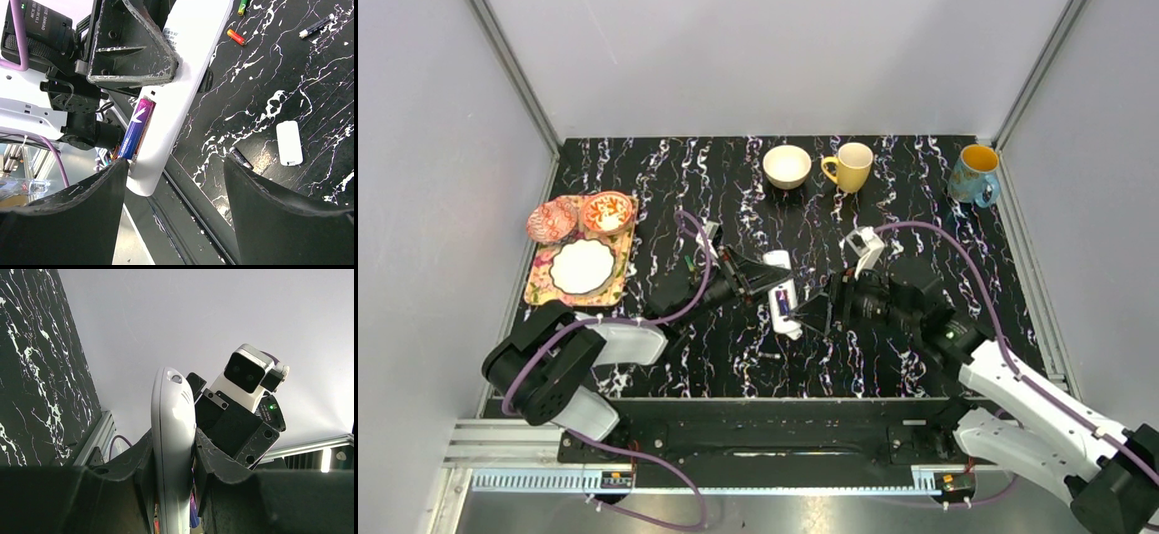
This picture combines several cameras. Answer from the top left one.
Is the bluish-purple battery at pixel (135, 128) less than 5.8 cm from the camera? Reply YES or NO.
NO
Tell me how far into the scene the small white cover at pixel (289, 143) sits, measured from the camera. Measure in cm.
28.9 cm
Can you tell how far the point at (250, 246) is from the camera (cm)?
9.6 cm
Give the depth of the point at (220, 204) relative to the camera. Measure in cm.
33.8 cm
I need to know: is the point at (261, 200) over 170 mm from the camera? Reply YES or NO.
NO
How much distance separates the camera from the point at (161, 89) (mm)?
136 mm
